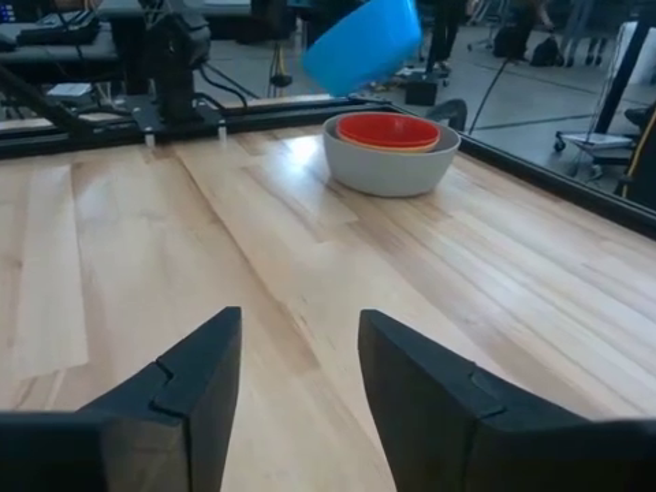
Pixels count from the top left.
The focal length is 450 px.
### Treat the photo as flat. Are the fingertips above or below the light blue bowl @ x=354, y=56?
below

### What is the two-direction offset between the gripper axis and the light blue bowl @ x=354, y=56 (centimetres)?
6.5 right and 7.7 up

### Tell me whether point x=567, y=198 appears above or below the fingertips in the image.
above

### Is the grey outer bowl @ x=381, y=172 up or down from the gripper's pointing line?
down

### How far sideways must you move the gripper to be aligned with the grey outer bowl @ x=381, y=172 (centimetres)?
11.4 right

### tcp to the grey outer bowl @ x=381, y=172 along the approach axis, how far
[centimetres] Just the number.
38.7

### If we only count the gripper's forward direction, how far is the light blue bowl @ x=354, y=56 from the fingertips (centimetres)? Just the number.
32.3

